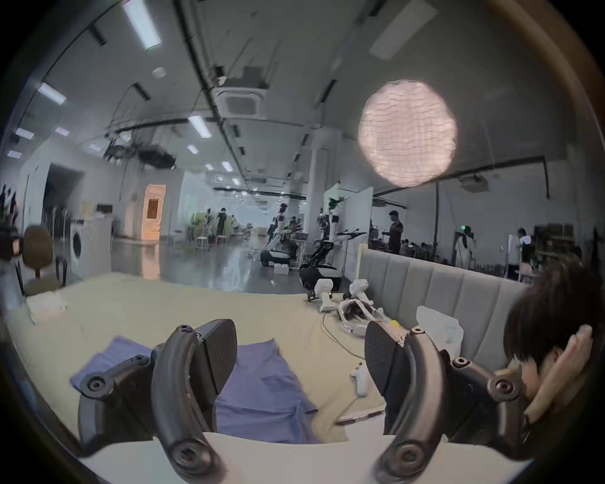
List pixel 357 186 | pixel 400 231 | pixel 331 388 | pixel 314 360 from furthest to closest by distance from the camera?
pixel 357 186 → pixel 400 231 → pixel 314 360 → pixel 331 388

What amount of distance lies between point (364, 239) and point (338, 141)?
5.10 m

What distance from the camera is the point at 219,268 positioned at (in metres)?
3.48

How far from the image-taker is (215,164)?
6824 millimetres

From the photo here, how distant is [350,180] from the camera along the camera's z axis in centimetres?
701.0

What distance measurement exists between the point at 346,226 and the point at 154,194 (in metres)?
7.15

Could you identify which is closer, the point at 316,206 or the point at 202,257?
the point at 202,257

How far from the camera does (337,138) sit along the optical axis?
615.0 cm

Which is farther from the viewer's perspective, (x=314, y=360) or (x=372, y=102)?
(x=372, y=102)

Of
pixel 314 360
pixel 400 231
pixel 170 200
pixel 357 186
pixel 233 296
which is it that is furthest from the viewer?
pixel 357 186

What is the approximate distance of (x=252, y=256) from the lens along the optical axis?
524.1 centimetres

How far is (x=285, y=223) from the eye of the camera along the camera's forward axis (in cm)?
465.1

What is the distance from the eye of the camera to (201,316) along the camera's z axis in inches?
27.46

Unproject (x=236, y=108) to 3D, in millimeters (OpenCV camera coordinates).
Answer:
(-1303, -2646, 2732)

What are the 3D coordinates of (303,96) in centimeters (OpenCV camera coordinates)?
(2.4, -449.7, 433.7)

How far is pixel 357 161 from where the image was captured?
6.88m

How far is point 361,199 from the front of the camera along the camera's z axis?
3.11 metres

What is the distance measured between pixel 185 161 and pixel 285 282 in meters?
6.75

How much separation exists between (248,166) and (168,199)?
3949mm

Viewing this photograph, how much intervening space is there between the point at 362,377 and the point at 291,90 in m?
6.19

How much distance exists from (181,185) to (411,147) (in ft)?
23.77

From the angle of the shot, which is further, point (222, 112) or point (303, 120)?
point (303, 120)

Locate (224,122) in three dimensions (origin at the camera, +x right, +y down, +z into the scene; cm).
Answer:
(-219.5, -334.6, 396.0)
